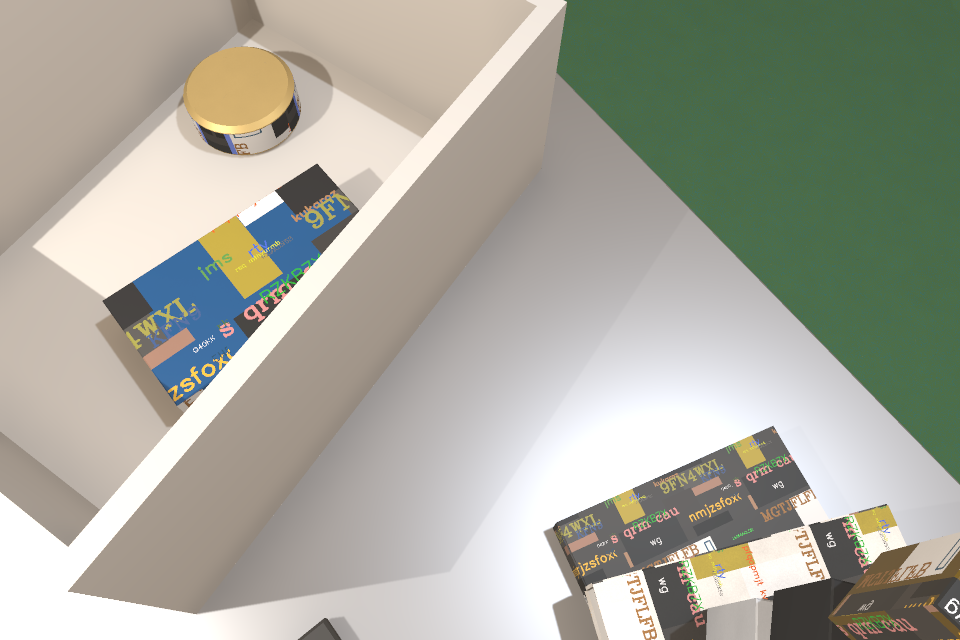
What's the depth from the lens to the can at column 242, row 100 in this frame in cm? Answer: 59.0 cm
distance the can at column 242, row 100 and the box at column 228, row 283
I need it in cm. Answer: 15.9 cm
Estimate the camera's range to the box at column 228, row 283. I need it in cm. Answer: 52.2 cm
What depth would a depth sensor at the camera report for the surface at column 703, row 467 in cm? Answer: 49.9 cm
